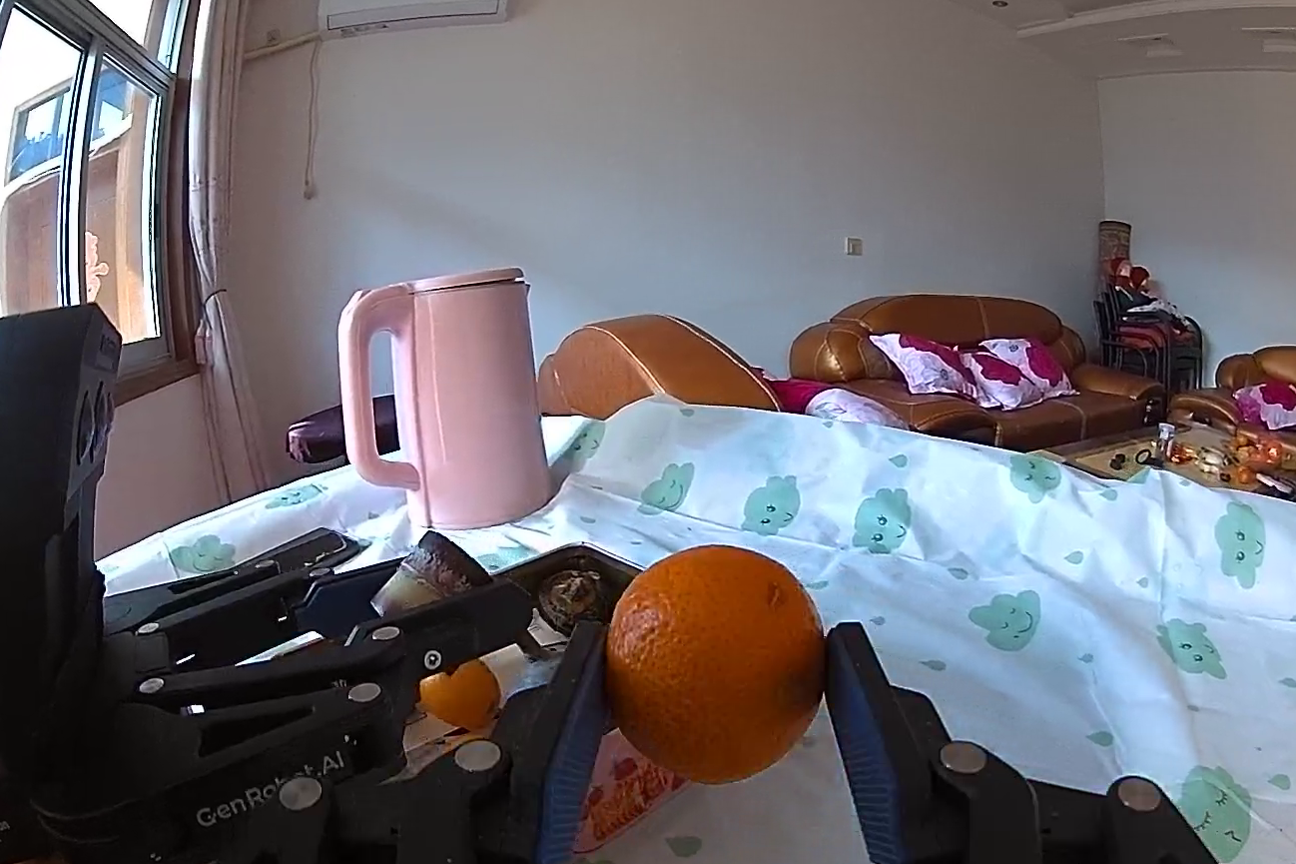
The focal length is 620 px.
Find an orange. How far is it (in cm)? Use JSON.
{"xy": [715, 637], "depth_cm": 10.4}
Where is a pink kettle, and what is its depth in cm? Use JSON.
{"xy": [470, 465], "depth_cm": 48.8}
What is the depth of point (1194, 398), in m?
2.603
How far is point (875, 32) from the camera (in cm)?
261.4
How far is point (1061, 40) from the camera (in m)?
2.876
